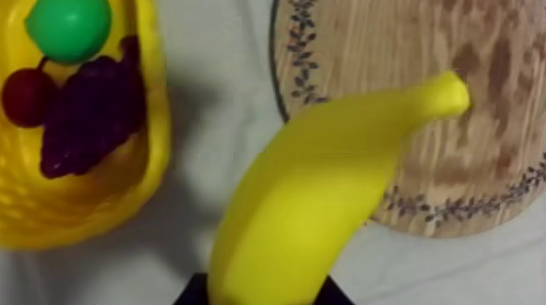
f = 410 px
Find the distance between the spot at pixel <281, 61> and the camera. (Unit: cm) 31.5 centimeters
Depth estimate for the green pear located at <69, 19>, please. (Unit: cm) 25.6 centimeters
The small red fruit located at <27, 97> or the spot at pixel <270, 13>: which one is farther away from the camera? The spot at pixel <270, 13>
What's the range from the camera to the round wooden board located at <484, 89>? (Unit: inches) 13.3 inches
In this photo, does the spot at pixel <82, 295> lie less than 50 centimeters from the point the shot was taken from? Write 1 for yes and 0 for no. 1
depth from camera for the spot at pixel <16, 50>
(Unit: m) 0.300 meters
